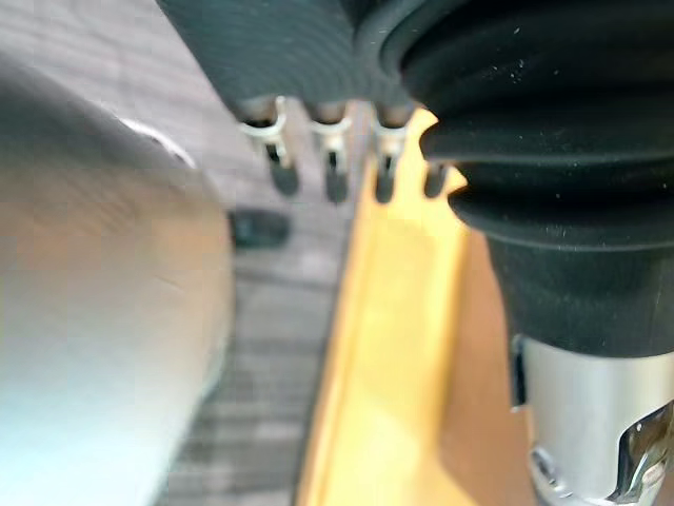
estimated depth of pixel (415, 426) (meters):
0.443
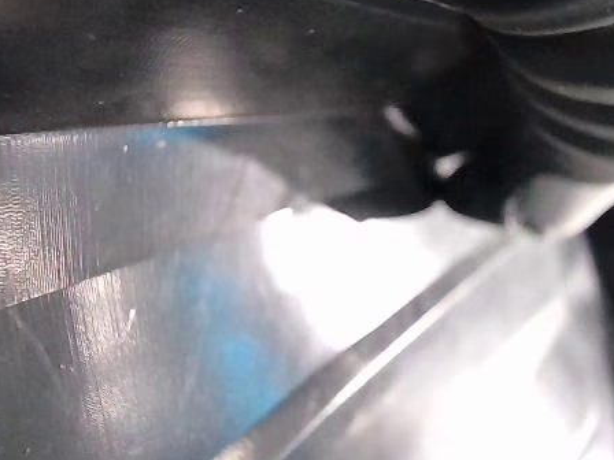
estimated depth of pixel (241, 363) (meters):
0.109
